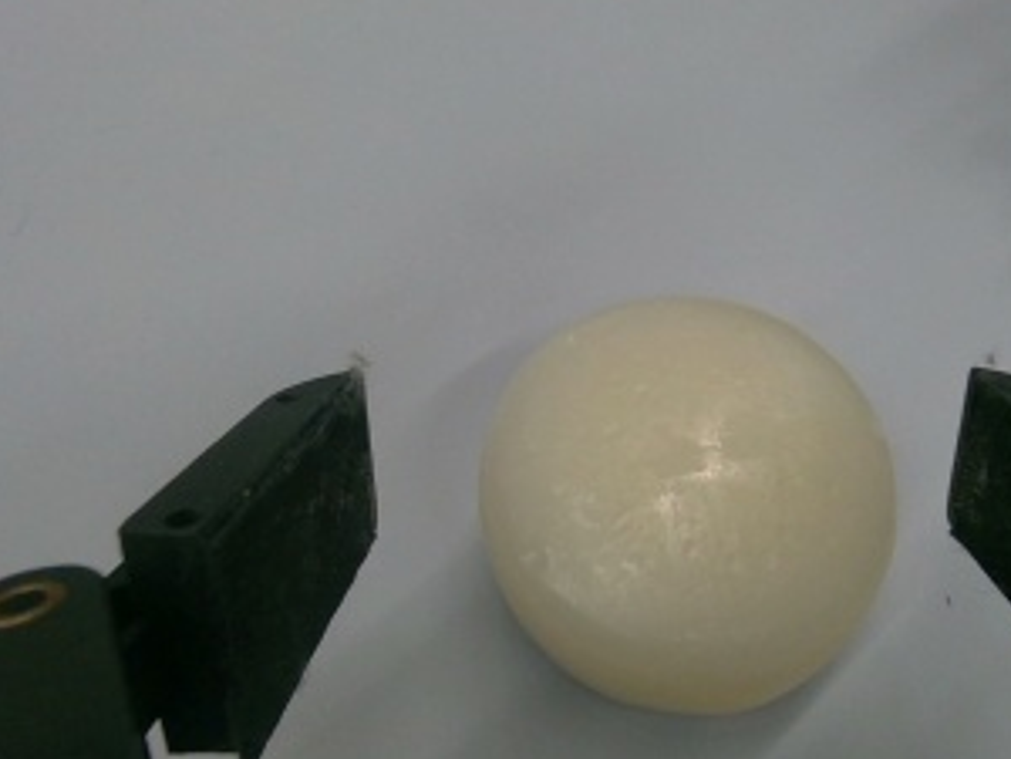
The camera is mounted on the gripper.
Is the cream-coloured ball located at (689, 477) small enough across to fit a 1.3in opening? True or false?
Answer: false
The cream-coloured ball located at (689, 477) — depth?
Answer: about 4.3in
